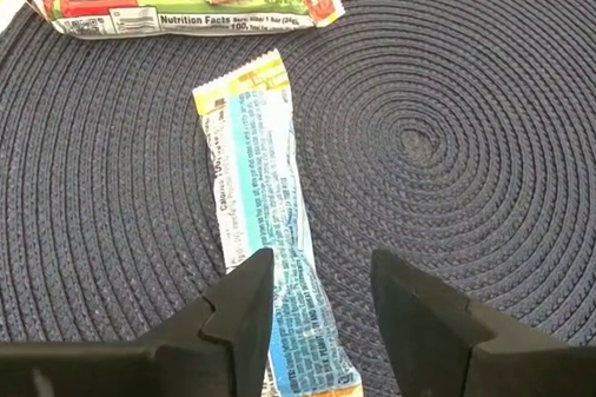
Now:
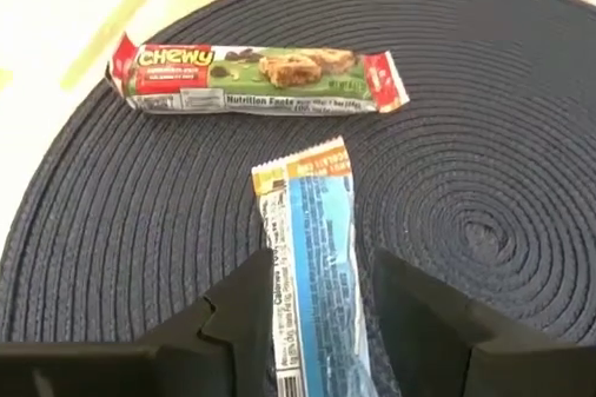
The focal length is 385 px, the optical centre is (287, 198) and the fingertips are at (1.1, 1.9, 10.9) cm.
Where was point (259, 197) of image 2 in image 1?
[202, 116]
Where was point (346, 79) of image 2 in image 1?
out of view
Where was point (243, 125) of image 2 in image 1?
[181, 47]
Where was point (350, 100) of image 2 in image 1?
[287, 16]
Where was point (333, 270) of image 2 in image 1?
[275, 175]
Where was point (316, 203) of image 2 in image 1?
[255, 115]
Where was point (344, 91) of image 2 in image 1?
[280, 6]
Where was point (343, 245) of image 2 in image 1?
[283, 152]
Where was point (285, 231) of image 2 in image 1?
[227, 143]
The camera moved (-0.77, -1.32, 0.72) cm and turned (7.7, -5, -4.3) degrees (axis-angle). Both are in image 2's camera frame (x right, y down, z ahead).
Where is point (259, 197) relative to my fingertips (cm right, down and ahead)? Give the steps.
Match in image 1: (202, 116)
Lens distortion: small
With the camera's turn undone = (202, 116) rotated by (-7.7, 5, 4.3) degrees = (242, 165)
Parallax in y = 165 - 197 = -32 px
Pixels from centre = 165 - 198 = -33 px
Depth = (focal length * move down - pixels from centre * move ahead) / parallax = (385 * (-1.32) - (-33) * 0.72) / (-32) = (-508.2 - (-23.76)) / (-32) = -484.44 / (-32) = 15.1 cm
Right of the camera = (x - centre x) * depth / focal length = (259 - 287) * 15.1 / 385 = -1.1 cm
Down from the camera = (y - centre y) * depth / focal length = (197 - 198) * 15.1 / 385 = 0.0 cm
From the fingertips = (right, down, depth) - fingertips = (-1.1, 0.0, 15.1) - (1.1, 1.9, 10.9) = (-2.2, -1.9, 4.2) cm
Between the fingers? no
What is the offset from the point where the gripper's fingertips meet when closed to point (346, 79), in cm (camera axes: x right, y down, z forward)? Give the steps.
Match in image 1: out of view, so can't triangulate
Depth by eye ≈ 17.1 cm
Right of the camera = (x - centre x) * depth / focal length = (346 - 287) * 17.1 / 385 = 2.6 cm
Down from the camera = (y - centre y) * depth / focal length = (79 - 198) * 17.1 / 385 = -5.3 cm
From the fingertips = (right, down, depth) - fingertips = (2.6, -5.3, 17.1) - (1.1, 1.9, 10.9) = (1.5, -7.2, 6.2) cm
Between the fingers? no
